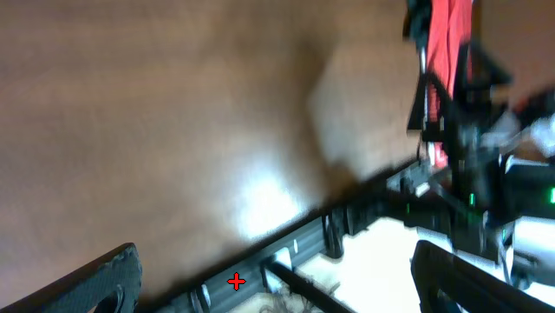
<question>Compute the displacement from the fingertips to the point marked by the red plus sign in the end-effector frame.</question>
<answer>To get to the point marked by the red plus sign: 5.9 centimetres to the left, 25.8 centimetres down and 20.6 centimetres forward.</answer>
